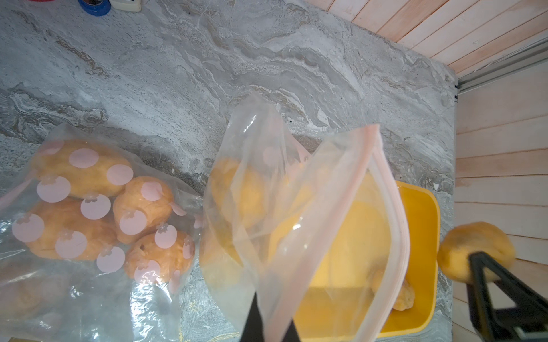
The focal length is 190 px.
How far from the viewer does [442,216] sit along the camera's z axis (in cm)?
48.2

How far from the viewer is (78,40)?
266 millimetres

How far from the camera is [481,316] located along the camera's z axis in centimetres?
19.7

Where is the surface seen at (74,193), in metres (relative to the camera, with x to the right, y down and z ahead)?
(-0.201, 0.018, 0.198)

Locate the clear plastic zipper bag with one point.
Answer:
(326, 207)

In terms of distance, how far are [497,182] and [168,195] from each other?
0.738 metres

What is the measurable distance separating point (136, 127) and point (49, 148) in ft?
0.311

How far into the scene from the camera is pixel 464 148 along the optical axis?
54.3 centimetres

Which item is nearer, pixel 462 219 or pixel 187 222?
pixel 187 222

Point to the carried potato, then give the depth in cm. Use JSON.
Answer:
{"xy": [474, 248], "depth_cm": 22.0}

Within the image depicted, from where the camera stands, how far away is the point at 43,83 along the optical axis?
25.3cm

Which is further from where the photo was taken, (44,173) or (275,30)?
(275,30)

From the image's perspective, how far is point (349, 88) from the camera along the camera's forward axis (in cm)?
40.6

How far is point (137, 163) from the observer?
0.243m

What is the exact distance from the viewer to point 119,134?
276 mm

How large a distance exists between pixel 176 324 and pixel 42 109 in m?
0.327

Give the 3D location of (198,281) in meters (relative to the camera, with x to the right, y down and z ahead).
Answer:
(-0.110, 0.155, 0.297)

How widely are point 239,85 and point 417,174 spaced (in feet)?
1.481

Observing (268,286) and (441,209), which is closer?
(268,286)

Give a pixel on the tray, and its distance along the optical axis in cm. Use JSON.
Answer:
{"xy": [421, 213], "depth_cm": 38.7}
